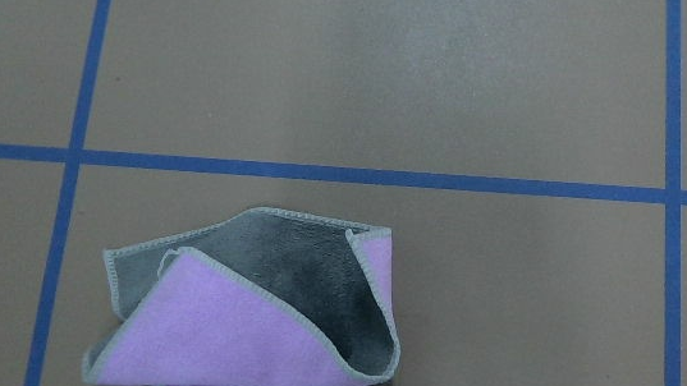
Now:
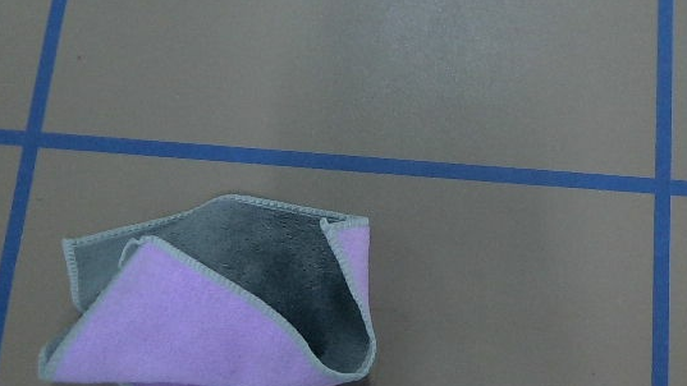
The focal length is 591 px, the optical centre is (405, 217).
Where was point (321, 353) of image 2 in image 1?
[348, 357]
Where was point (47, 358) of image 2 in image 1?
[92, 362]
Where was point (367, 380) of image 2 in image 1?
[392, 382]
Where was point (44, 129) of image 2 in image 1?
[85, 147]
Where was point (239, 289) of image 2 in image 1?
[271, 296]
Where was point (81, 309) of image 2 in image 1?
[121, 316]
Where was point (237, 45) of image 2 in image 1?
[265, 66]
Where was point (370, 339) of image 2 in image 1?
[394, 343]
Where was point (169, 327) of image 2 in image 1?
[206, 333]
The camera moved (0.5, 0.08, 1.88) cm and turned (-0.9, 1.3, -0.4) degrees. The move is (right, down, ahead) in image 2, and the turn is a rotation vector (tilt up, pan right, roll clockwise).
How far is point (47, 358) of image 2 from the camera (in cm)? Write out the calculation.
Match in image 1: (92, 362)
Lens distortion: small
With the camera's turn undone = (92, 362) rotated by (0.9, -1.3, 0.4) degrees = (75, 352)
Shift in x = 75 - 47 = 28 px
Pixels from centre = 75 - 405 = -330 px
Depth = (focal length * move right - pixels from centre * move ahead) / shift = (591 * 0.5 - (-330) * 1.88) / 28 = (295.5 - (-620.4)) / 28 = 915.9 / 28 = 32.7 cm
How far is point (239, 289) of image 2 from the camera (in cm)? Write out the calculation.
Match in image 1: (271, 296)
Lens distortion: small
With the camera's turn undone = (271, 296) rotated by (0.9, -1.3, 0.4) degrees = (257, 286)
Shift in x = 257 - 239 = 18 px
Pixels from centre = 257 - 405 = -148 px
Depth = (focal length * move right - pixels from centre * move ahead) / shift = (591 * 0.5 - (-148) * 1.88) / 18 = (295.5 - (-278.24)) / 18 = 573.74 / 18 = 31.9 cm
